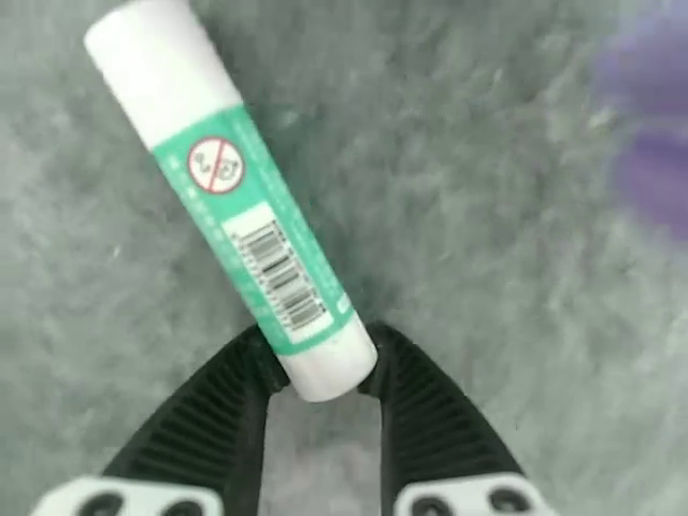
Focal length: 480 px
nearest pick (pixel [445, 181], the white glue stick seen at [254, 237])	the white glue stick seen at [254, 237]
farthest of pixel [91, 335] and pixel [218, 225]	pixel [91, 335]
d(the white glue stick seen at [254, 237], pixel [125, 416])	3.0 inches
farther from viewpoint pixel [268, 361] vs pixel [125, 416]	pixel [125, 416]
